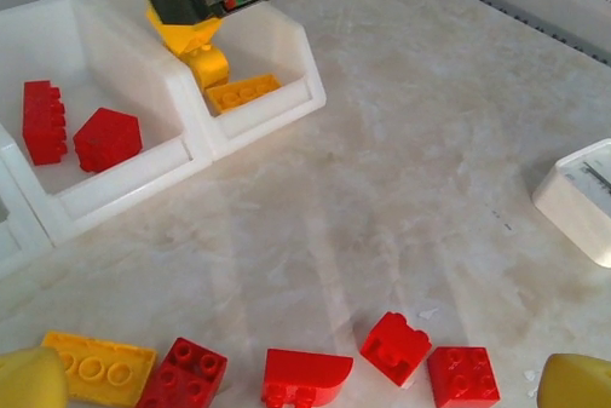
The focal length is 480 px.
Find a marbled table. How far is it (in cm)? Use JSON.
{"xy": [428, 149], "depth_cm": 42.7}
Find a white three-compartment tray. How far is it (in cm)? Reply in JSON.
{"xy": [125, 197], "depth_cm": 31.2}
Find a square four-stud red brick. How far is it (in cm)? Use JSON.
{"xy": [461, 378], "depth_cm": 26.8}
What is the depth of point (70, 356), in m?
0.264
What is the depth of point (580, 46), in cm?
62.9
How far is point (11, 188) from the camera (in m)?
0.271
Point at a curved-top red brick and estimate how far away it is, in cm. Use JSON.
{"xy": [306, 378], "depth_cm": 25.1}
